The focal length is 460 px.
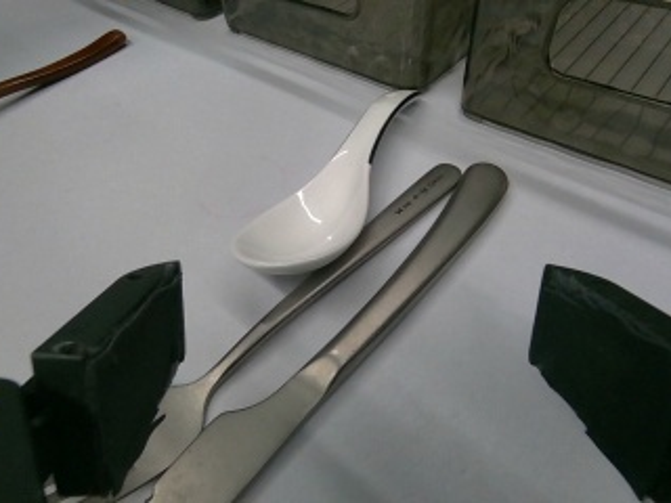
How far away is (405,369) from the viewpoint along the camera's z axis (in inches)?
5.46

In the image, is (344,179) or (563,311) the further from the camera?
(344,179)

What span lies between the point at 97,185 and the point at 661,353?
0.212m

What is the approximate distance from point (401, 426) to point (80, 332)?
9.2cm

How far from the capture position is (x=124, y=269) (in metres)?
0.170

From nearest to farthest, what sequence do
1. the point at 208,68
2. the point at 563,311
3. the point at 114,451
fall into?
1. the point at 114,451
2. the point at 563,311
3. the point at 208,68

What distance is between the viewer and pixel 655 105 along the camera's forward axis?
16.3 centimetres

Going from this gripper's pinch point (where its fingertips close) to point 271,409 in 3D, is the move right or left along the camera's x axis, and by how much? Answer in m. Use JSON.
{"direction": "left", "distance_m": 0.021}

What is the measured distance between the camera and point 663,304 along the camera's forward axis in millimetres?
146

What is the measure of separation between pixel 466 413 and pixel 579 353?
0.054m

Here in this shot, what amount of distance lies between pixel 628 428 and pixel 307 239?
0.381ft

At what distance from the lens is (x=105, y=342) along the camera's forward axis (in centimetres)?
6.3

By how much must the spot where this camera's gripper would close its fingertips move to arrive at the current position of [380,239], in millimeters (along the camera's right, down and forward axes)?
(13, -13, 56)

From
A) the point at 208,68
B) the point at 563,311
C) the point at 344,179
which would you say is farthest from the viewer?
the point at 208,68

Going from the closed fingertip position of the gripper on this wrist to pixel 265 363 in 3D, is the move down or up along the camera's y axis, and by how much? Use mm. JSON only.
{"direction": "down", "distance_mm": 27}

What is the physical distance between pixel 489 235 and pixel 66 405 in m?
0.146

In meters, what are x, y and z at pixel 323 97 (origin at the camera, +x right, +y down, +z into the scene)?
(-0.006, -0.079, 0.235)

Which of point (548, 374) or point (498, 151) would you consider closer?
point (548, 374)

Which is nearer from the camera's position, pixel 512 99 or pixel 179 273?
pixel 179 273

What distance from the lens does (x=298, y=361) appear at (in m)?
0.142

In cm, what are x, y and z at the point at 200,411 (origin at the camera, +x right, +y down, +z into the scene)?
(-4.0, 4.7, 13.2)

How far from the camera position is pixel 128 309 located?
72mm

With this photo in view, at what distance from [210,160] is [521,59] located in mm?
137

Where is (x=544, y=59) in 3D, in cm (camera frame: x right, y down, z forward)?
(7.9, -7.3, 17.6)

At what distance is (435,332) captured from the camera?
0.479 ft

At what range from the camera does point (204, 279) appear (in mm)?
165

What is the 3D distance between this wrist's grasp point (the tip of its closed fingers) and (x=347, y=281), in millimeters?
48
